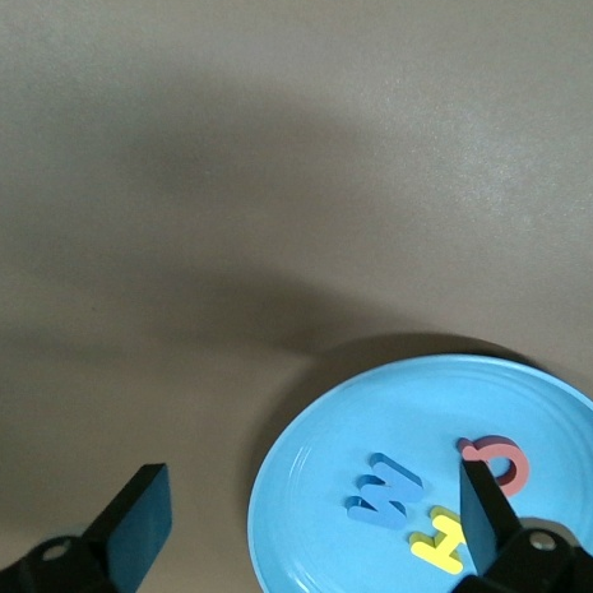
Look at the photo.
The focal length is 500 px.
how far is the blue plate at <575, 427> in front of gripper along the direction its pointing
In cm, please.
7.7
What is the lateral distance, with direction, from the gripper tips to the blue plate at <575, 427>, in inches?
right: 4.9
